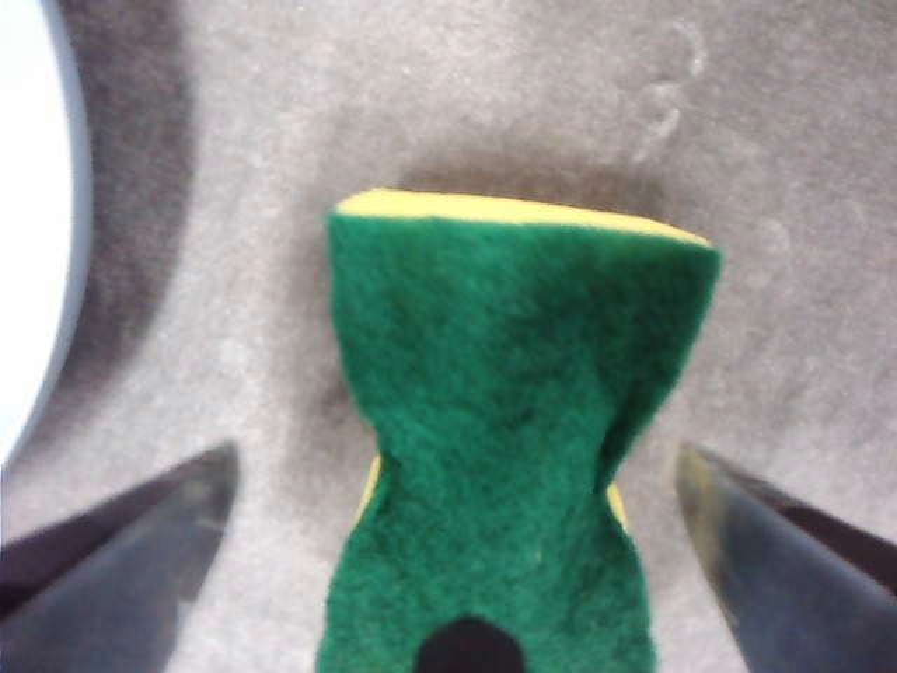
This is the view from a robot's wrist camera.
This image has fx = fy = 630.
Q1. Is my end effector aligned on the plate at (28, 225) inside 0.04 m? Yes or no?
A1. no

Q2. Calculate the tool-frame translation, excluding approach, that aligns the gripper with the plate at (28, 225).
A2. left by 3.5 in / up by 1.8 in

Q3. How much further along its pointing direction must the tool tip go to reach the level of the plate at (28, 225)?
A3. approximately 0.6 in

